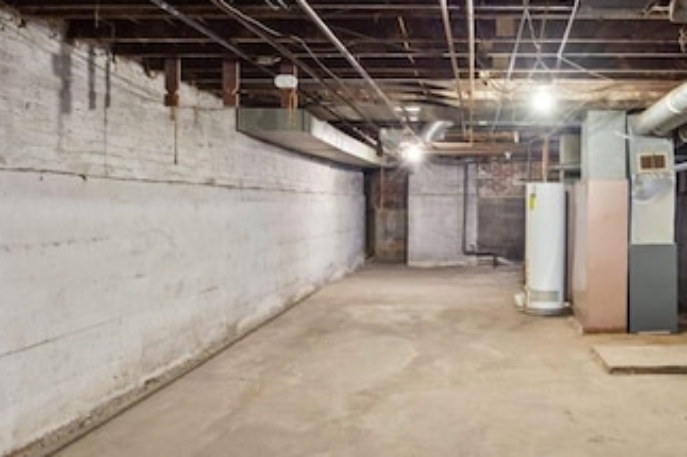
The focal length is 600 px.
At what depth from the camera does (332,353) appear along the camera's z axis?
4.82m

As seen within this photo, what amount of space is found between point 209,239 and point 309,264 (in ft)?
9.94

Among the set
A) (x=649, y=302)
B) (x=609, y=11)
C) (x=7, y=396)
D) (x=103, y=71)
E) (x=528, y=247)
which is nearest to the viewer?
(x=609, y=11)

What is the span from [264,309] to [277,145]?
5.73 feet

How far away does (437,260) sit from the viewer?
11.5 metres

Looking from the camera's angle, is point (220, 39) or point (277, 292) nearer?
point (220, 39)

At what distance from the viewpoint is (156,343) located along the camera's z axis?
171 inches

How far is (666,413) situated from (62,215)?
11.4 feet

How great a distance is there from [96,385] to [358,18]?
2547mm

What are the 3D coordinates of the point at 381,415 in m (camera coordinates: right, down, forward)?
(0.24, 1.05, 3.39)

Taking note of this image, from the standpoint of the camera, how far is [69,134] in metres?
3.51

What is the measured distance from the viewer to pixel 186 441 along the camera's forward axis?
323 cm

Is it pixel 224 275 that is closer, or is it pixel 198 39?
pixel 198 39

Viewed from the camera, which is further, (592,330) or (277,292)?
(277,292)

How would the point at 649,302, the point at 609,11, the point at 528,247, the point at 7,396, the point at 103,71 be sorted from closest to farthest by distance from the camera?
the point at 609,11, the point at 7,396, the point at 103,71, the point at 649,302, the point at 528,247

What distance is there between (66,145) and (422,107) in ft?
9.86

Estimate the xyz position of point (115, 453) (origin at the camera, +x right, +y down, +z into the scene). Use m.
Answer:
(-1.05, 1.08, 3.12)

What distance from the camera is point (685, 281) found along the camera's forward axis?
6277 millimetres

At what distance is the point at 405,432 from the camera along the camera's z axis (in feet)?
10.3

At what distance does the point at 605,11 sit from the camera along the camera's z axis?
261cm

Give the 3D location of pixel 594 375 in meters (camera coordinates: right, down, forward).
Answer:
(1.75, 1.02, 3.93)

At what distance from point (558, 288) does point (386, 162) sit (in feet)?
15.3

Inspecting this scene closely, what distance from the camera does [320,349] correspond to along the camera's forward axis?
4.98m
